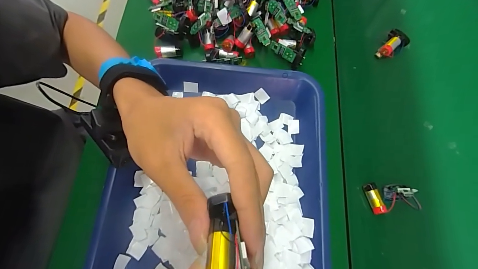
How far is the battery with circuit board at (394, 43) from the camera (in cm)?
37.9
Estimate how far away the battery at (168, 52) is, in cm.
35.3
